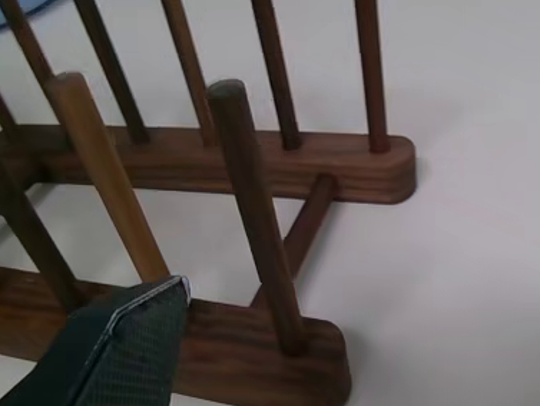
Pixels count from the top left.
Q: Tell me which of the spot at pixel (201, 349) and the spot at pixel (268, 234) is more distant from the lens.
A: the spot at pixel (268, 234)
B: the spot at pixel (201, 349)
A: B
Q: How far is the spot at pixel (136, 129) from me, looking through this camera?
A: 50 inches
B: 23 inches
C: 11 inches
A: C
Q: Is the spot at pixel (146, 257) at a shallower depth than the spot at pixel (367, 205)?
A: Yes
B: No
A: A
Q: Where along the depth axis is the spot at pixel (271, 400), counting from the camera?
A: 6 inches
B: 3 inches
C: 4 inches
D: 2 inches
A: A
